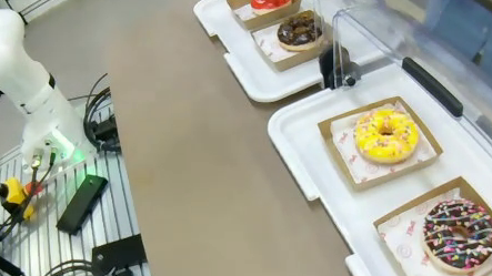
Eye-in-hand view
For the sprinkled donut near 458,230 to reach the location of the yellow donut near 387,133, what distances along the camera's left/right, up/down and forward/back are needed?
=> left by 5.1 centimeters, up by 13.2 centimeters, forward by 12.4 centimeters
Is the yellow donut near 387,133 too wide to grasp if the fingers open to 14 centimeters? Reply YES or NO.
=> NO
